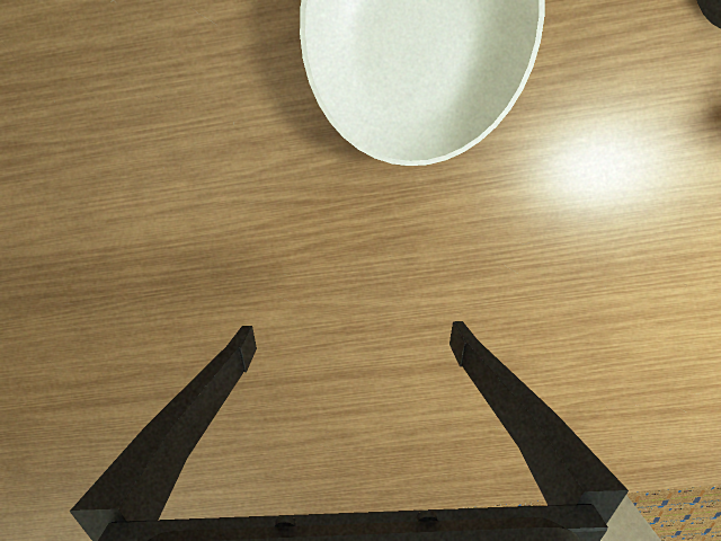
How far back from the lens is the bowl at pixel 418,70?
(a) 3.5 inches (b) 7.3 inches
b
Which is nearest the camera out of the surface at 619,440 and the surface at 256,329?
(a) the surface at 256,329 (b) the surface at 619,440
a
what's the real distance the bowl at pixel 418,70 to the surface at 370,287
(a) 13.7 inches (b) 3.0 inches (c) 6.4 inches
c
Could you estimate how far the surface at 133,207 is from the camera?
(a) 33.8 inches (b) 17.3 inches (c) 66.1 inches (d) 8.8 inches
d
So how far away from us is the surface at 282,268 in this picture?
(a) 5.8 inches (b) 9.7 inches
b
